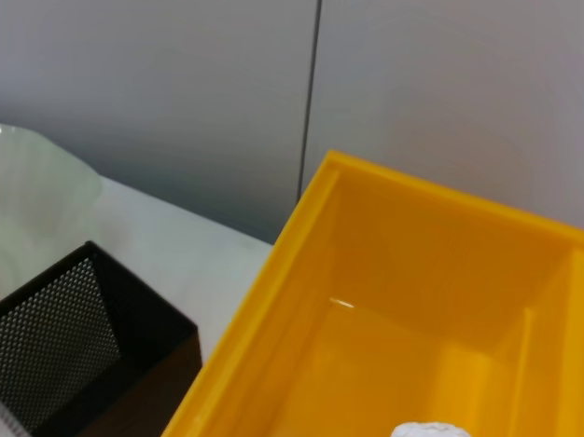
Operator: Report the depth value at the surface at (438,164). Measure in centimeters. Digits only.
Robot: 37.8
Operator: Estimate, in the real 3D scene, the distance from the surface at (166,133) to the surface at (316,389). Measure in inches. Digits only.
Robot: 8.9
